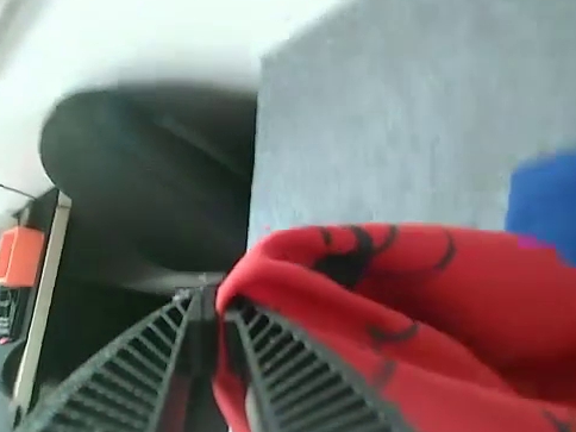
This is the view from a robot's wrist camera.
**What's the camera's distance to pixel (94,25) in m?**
0.69 meters

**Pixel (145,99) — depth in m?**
0.83 meters

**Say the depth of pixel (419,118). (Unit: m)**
0.45 meters

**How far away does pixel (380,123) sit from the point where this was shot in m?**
0.48 meters

